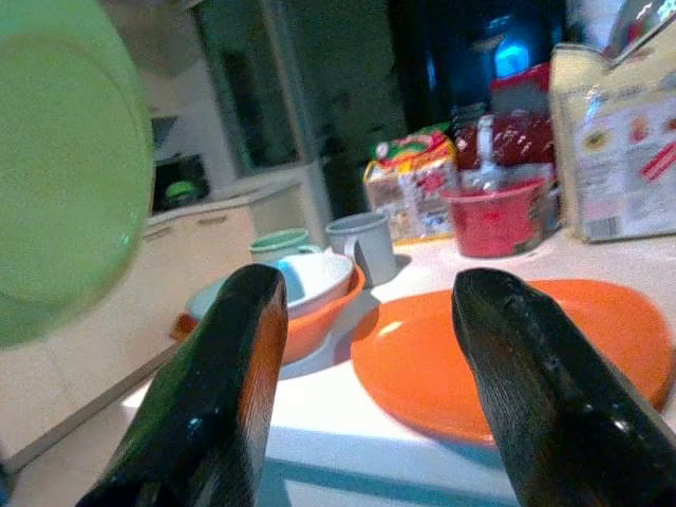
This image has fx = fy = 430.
- distance camera the grey mug @ x=360, y=245
Use inches. No need to be exact.
- The z-distance from the camera to the grey mug @ x=360, y=245 is 20 in.
- What distance is the white table @ x=349, y=449 from the camera at (inches)? No need to be exact.
- The distance between the lens and the white table @ x=349, y=449 is 11 in.
- Can you tell me which is farther away, the orange bowl @ x=317, y=318 or the red container @ x=495, y=216?
- Of the pair the orange bowl @ x=317, y=318 and the red container @ x=495, y=216, the one farther out is the red container.
